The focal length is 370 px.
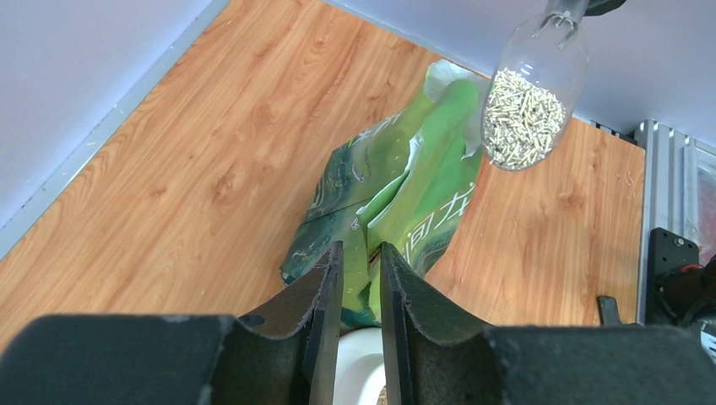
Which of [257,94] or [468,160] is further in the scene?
[257,94]

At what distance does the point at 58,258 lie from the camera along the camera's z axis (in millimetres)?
380

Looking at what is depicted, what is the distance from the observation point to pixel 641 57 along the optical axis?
55.0 cm

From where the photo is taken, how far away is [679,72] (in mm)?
550

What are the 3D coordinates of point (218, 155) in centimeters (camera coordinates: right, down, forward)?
(-18.4, -6.3, 45.8)

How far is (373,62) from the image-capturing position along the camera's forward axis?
0.564 meters

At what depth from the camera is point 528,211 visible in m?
0.512

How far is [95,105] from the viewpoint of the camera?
0.446 metres

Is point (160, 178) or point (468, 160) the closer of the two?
point (468, 160)

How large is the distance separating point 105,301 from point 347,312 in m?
0.266

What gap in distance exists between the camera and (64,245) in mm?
386

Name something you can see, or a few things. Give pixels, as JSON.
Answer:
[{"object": "bag", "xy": [398, 193]}]

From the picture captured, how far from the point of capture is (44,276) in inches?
14.64

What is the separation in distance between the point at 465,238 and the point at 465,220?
25mm

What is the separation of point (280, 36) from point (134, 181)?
29.6 cm

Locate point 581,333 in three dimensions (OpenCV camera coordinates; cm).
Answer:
(2.0, 1.2, 3.3)

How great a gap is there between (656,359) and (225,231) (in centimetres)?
43.5

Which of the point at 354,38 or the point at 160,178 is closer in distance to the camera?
the point at 160,178
